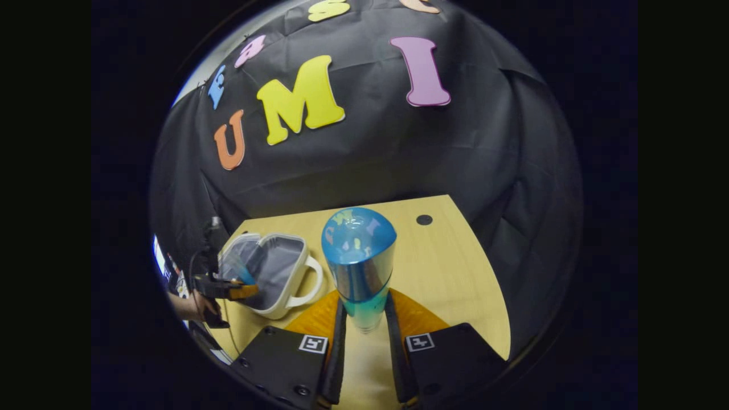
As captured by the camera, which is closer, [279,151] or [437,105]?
[437,105]

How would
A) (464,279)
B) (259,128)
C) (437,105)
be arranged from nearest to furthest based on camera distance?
(464,279), (437,105), (259,128)

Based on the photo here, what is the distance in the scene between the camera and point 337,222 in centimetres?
8.3

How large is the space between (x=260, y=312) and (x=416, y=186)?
69.7 centimetres

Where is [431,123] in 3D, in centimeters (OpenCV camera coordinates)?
(22.1, -33.3, 52.6)

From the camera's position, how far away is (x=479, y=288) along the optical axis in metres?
0.317

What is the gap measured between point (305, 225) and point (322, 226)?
0.278ft

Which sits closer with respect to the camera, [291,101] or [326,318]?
[326,318]

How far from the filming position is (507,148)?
1.791ft

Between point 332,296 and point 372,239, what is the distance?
3.34 inches

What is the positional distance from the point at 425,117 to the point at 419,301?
620mm

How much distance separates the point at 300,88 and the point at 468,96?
0.616 meters

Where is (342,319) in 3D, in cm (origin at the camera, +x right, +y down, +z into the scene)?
(-1.7, 8.3, 9.5)

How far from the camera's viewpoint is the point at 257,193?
805mm

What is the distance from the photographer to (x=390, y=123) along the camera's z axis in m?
0.540

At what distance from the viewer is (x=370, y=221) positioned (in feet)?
0.267

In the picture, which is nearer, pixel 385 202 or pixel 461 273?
pixel 461 273

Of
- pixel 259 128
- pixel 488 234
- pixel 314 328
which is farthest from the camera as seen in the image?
pixel 488 234

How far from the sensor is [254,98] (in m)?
0.525

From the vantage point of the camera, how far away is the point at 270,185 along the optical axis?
2.488 feet

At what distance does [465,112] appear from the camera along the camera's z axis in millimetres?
486

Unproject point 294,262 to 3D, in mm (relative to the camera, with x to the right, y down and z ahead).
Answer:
(-226, 191, 495)

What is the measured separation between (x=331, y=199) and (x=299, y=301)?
501mm
